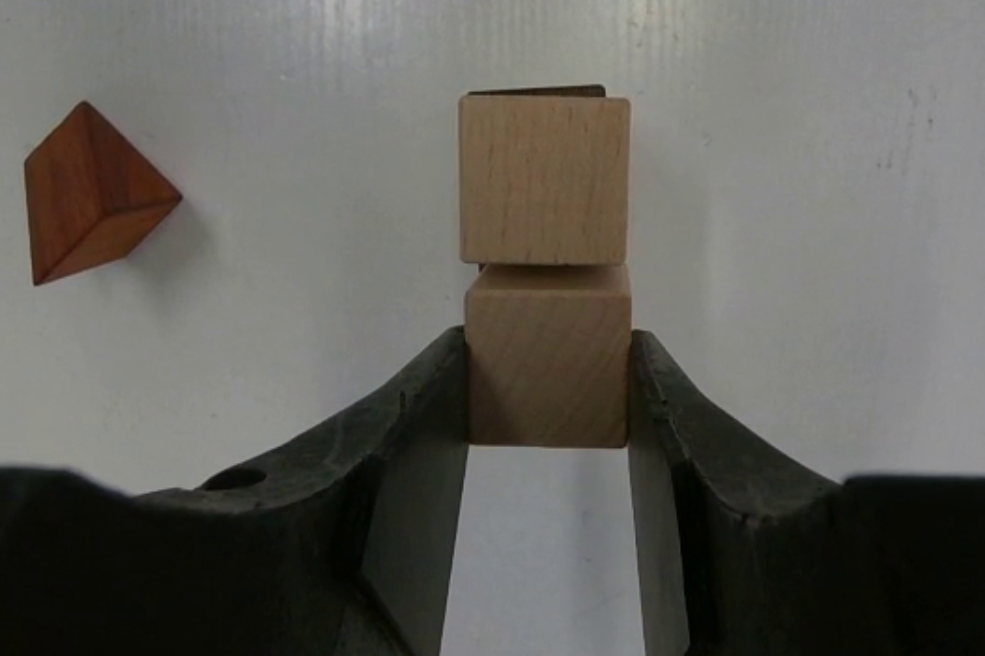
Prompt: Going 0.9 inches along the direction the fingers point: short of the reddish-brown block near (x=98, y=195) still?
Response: yes

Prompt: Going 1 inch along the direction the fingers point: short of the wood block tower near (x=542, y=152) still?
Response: no

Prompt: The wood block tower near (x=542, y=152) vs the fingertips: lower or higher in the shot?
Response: higher

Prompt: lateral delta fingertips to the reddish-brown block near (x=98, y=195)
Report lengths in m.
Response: left by 0.124 metres

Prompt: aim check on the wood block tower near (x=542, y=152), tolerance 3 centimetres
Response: no

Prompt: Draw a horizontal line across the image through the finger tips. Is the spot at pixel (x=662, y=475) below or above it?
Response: below

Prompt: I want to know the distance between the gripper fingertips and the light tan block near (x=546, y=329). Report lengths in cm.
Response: approx. 1.7 centimetres

